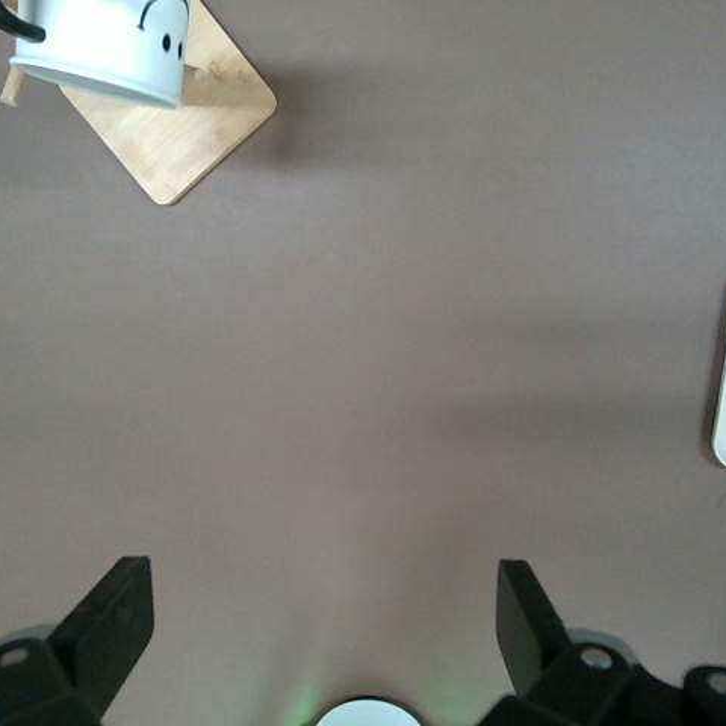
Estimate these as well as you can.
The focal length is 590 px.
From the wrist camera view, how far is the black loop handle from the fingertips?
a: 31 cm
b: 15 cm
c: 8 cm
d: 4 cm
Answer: a
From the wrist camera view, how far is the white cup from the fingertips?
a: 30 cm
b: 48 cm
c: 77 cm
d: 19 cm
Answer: a
